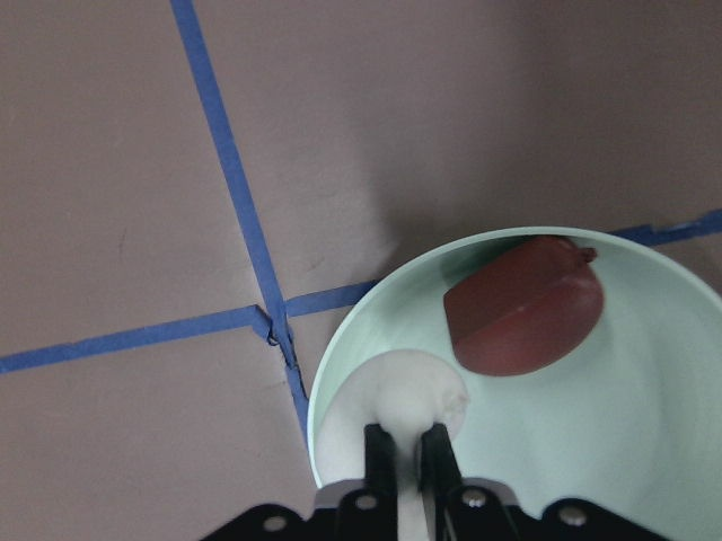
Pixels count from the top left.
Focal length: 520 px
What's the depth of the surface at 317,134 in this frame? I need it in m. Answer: approx. 0.235 metres
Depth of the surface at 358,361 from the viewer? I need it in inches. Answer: approx. 9.8 inches
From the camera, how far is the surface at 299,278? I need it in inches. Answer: approx. 10.0 inches
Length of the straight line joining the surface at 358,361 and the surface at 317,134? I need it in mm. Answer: approx. 107 millimetres
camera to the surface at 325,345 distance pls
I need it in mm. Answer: approx. 262 millimetres
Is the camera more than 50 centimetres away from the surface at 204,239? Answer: nope
